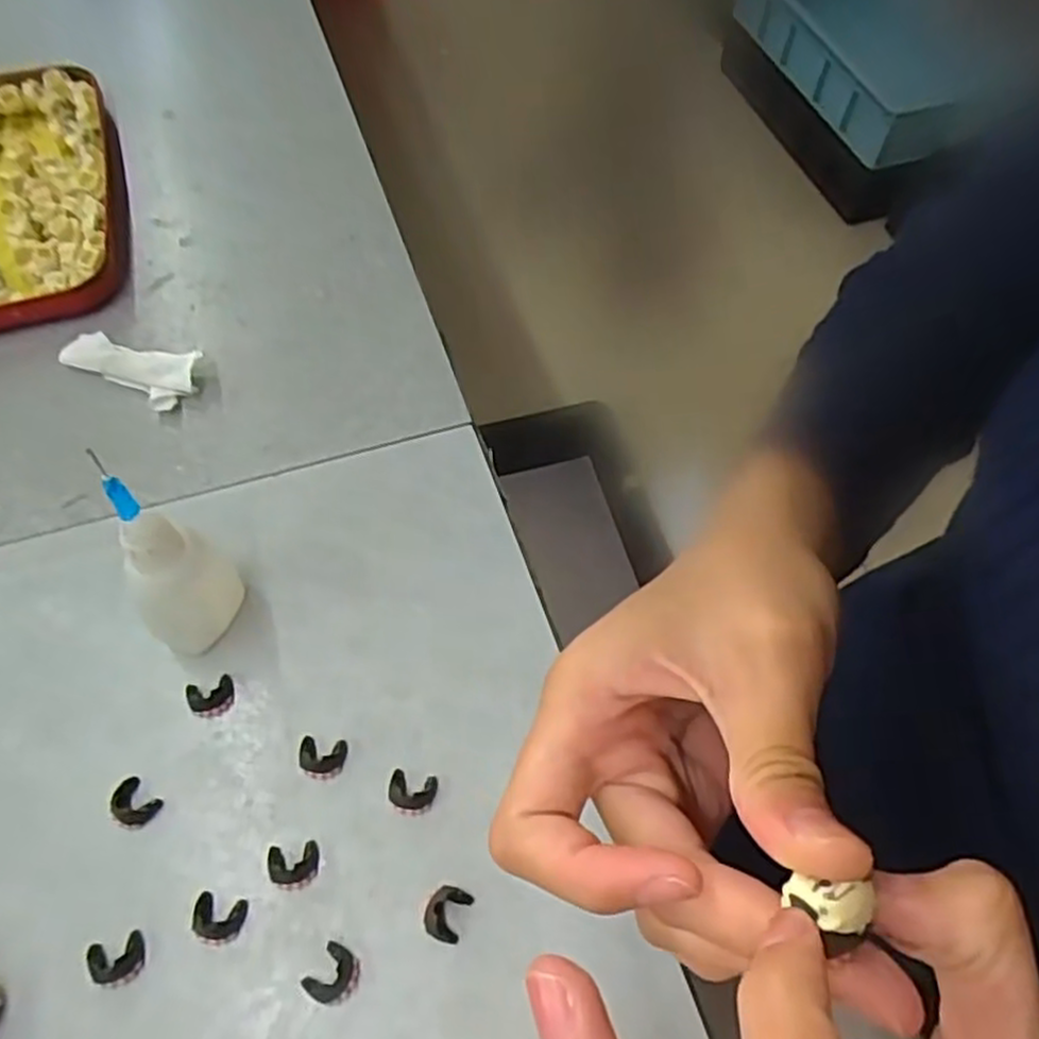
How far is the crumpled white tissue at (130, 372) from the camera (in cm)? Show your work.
Endpoints: (58, 359), (196, 387)
Real size ≈ 6.5 cm
Size in the image = sqrt((196 - 58)^2 + (387 - 359)^2) = 141 px
Focal length ≈ 800 px
Depth = focal length * real size / size in the image = 800 * 6.5 / 141 = 36.9 cm
